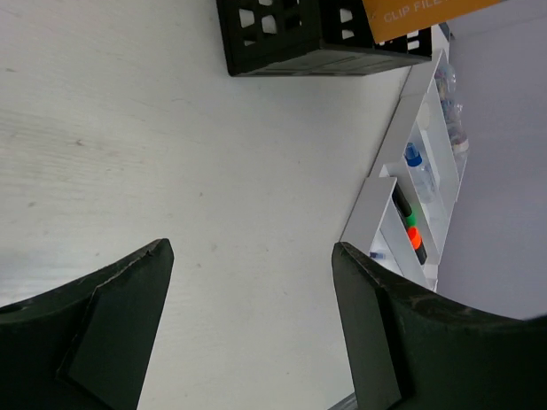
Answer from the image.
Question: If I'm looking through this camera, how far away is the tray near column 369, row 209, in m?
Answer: 0.443 metres.

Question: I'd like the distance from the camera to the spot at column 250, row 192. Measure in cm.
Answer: 31.0 centimetres.

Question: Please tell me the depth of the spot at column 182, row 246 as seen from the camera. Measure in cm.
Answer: 25.7 centimetres.

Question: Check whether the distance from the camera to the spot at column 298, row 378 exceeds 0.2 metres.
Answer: Yes.

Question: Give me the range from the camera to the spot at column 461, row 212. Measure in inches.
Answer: 31.6 inches.

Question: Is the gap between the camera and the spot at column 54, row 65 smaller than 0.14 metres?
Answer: No.

